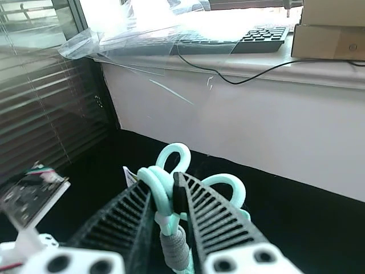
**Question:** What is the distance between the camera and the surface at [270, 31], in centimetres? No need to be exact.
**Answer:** ~50 cm.

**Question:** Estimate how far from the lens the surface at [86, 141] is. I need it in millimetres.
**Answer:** ~801 mm.

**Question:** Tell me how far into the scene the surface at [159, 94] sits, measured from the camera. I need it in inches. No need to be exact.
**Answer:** ~26 in.

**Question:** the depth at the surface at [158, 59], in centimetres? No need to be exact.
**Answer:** ~56 cm.

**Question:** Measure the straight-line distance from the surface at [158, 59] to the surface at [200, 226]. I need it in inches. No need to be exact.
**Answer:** ~20 in.

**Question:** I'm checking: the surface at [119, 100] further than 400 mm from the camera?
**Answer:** Yes.

